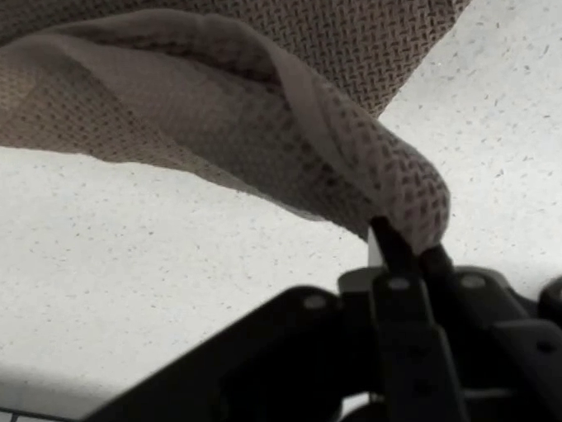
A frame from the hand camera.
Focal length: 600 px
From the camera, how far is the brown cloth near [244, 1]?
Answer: 23.7 cm.
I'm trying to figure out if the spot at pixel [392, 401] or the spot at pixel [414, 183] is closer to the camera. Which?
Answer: The spot at pixel [392, 401].
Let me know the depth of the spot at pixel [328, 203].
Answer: 18.1 cm.
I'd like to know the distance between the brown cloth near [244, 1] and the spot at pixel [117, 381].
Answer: 37.4 cm.
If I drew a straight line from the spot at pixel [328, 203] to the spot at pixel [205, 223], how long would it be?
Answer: 18.8 cm.
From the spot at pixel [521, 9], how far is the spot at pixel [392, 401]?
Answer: 22.1 cm.
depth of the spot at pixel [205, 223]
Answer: 35.9 cm.
